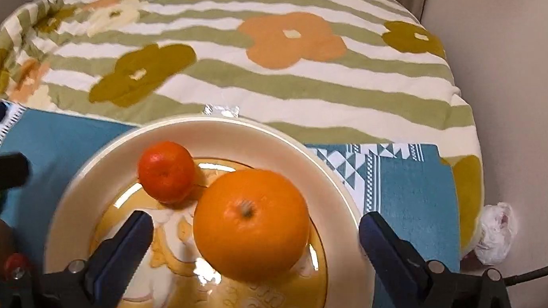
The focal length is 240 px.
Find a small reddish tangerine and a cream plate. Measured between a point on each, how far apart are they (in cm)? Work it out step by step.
Small reddish tangerine: pixel (166, 172), depth ≈ 14.0 cm
Cream plate: pixel (71, 203), depth ≈ 13.0 cm
Difference across the image ≈ 7.8 cm
Depth difference = 14.0 - 13.0 = 1.0 cm
Distance = √(difference across the image² + depth difference²) = √(7.8² + 1.0²) = 7.9 cm
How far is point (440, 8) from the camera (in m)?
0.69
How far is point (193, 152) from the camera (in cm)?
17.1
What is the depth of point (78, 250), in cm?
12.5
